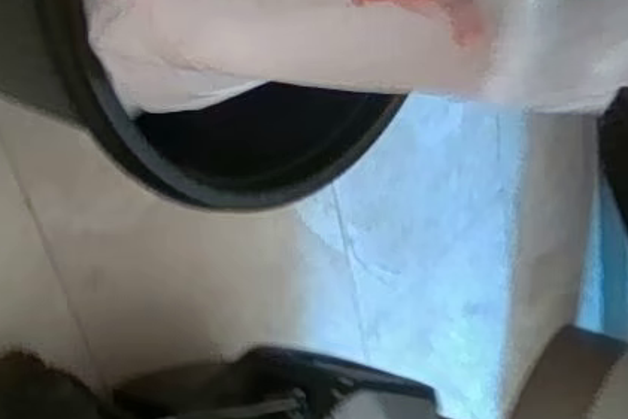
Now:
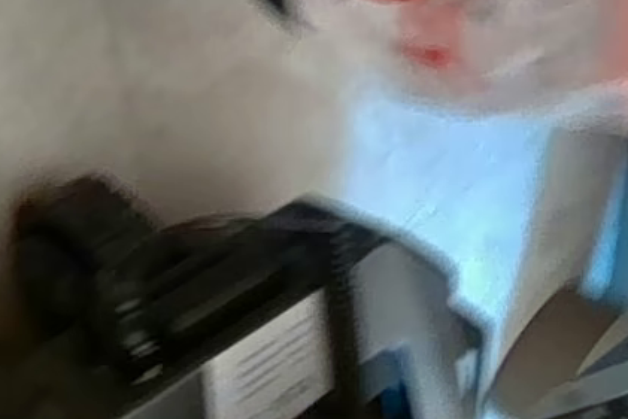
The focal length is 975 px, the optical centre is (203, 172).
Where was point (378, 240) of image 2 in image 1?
[341, 392]
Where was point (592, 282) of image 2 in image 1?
[587, 318]
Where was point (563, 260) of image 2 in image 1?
[552, 304]
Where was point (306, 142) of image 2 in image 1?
[258, 253]
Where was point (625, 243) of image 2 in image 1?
[613, 277]
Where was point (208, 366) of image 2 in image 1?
out of view
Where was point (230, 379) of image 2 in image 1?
out of view
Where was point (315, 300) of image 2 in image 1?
out of view
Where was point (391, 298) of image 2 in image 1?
out of view
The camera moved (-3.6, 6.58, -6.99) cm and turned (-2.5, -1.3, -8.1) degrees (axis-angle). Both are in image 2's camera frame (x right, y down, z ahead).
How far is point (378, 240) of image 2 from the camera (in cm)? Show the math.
Same point in image 1: (341, 392)
Lens distortion: small
Without the rotation = (341, 392) rotated by (2.5, 1.3, 8.1) degrees = (333, 367)
Disparity in y = 367 - 240 = 127 px
Pixels from centre = 367 - 172 = 195 px
Depth = (focal length * move down - pixels from centre * move ahead) / disparity = (975 * 6.58 - 195 * (-6.99)) / 127 = (6415.5 - (-1363.05)) / 127 = 7778.55 / 127 = 61.2 cm
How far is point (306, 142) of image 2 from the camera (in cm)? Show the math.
Same point in image 1: (258, 253)
Lens distortion: small
Without the rotation = (258, 253) rotated by (2.5, 1.3, 8.1) degrees = (271, 219)
Disparity in y = 219 - 142 = 77 px
Pixels from centre = 219 - 172 = 47 px
Depth = (focal length * move down - pixels from centre * move ahead) / disparity = (975 * 6.58 - 47 * (-6.99)) / 77 = (6415.5 - (-328.53)) / 77 = 6744.03 / 77 = 87.6 cm
